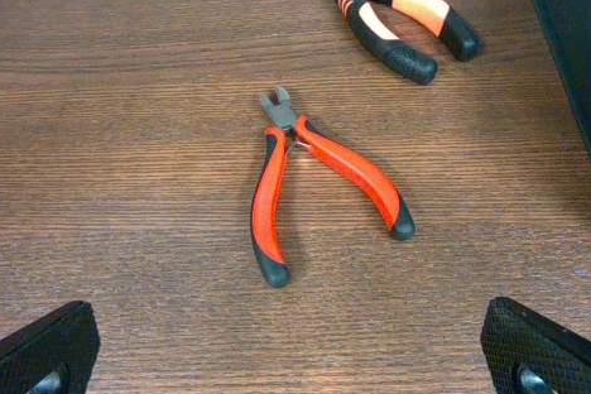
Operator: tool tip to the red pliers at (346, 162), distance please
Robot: around 117mm
